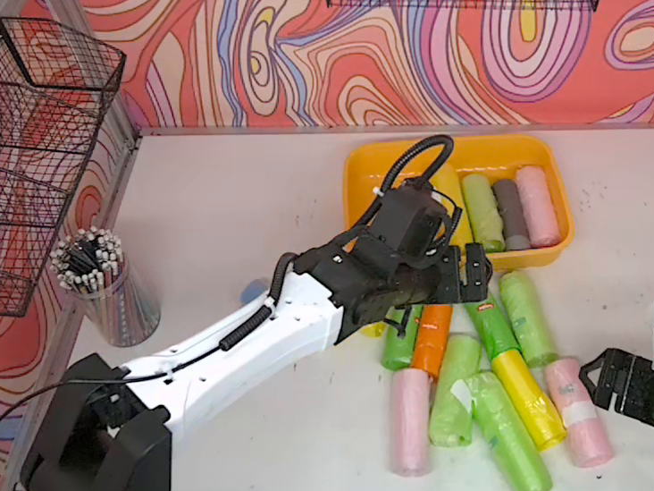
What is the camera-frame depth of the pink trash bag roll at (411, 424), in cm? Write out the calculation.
Edge pixels: (411, 370), (411, 477)
Actual size ≈ 13.4 cm
Apparent size = 477 − 370 = 107 px
Focal length ≈ 650 px
Depth = focal length × actual size ÷ apparent size = 650 × 13.4 ÷ 107 = 81.4 cm
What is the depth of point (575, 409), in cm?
85.1
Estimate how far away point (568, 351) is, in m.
0.938
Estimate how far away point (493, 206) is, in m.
1.059
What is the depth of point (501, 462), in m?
0.824
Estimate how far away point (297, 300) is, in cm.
55.1
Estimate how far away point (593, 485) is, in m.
0.829
